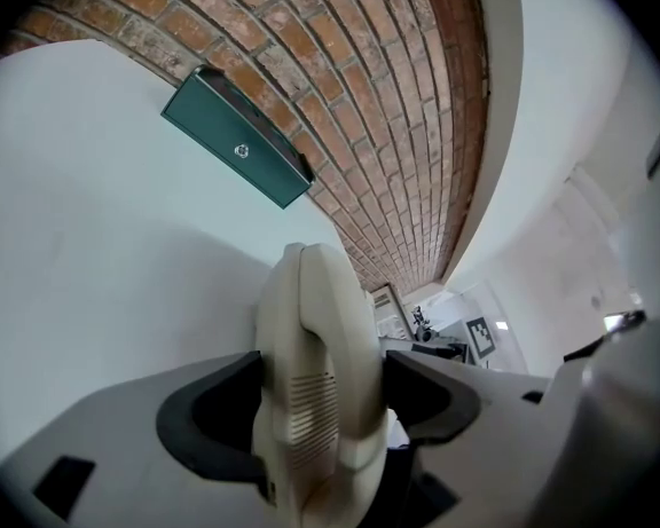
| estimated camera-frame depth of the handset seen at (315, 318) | 8 centimeters. |
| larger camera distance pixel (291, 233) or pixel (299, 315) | Pixel (291, 233). |
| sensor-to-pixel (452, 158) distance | 53 centimeters. |
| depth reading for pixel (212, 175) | 18 centimeters. |
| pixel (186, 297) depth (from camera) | 10 centimeters. |
